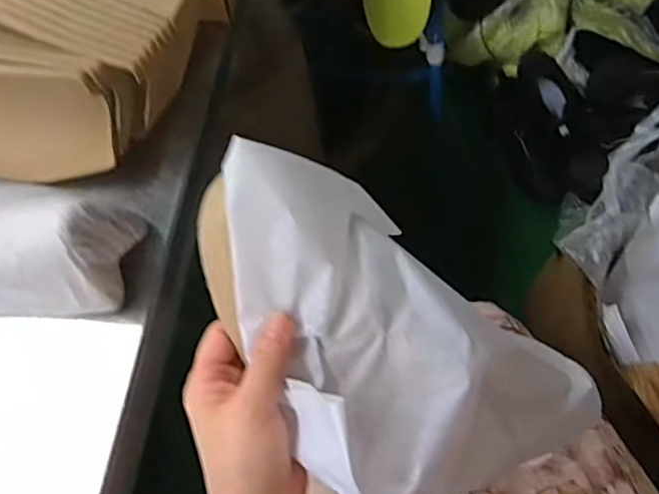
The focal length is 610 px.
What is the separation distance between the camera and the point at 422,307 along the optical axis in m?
0.373

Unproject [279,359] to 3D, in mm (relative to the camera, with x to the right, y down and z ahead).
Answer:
(-28, 65, 360)

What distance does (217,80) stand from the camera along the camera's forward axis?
62.9 centimetres

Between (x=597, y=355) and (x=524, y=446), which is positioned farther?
(x=597, y=355)

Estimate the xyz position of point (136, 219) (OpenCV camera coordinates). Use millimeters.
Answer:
(-162, -23, 527)

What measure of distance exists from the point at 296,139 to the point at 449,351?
0.596 meters

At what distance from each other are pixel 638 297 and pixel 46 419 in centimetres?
78.6

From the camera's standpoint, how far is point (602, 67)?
4.241 ft

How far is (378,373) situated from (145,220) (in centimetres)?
26.8

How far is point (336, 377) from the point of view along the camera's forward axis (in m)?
0.376

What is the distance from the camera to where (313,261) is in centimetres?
35.6

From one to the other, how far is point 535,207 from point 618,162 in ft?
1.526

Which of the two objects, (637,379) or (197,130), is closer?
(197,130)

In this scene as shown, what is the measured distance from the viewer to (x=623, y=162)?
0.854 meters

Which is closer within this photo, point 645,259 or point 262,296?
point 262,296

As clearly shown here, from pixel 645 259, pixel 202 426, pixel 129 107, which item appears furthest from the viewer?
pixel 645 259

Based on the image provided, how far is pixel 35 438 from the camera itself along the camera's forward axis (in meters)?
0.741

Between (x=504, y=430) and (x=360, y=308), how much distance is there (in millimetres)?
133

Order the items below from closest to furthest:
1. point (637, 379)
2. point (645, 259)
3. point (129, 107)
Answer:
point (129, 107) < point (637, 379) < point (645, 259)

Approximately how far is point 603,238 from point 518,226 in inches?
21.69

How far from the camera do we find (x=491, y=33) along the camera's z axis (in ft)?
4.471

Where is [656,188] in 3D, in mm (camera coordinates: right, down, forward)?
(471, -84, 855)

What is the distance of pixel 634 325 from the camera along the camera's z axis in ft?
2.770
